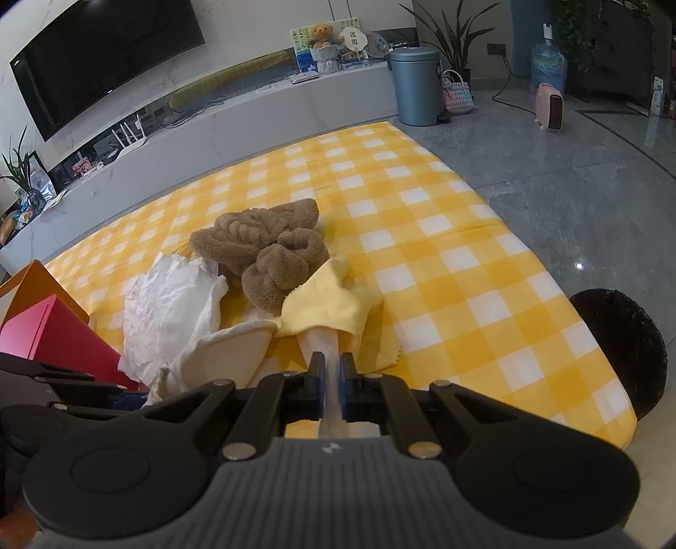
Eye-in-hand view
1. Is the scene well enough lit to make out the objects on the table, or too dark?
well enough lit
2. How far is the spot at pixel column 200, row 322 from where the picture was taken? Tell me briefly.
Somewhere near 0.236 meters.
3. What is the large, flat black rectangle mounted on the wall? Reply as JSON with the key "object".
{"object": "television"}
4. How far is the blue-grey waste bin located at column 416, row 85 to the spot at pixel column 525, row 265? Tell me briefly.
The distance is about 1.377 meters.
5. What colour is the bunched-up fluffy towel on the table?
brown
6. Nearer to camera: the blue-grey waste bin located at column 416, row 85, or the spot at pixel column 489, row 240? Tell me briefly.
The spot at pixel column 489, row 240 is in front.
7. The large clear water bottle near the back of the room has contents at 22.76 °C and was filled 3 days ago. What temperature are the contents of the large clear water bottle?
22.76 °C
